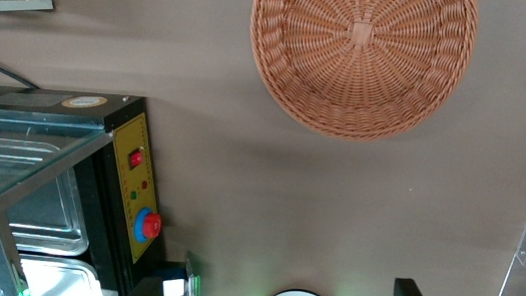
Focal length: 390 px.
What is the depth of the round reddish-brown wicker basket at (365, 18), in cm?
50.1
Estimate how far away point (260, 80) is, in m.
0.602
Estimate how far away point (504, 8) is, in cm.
52.8
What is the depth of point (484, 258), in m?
0.691
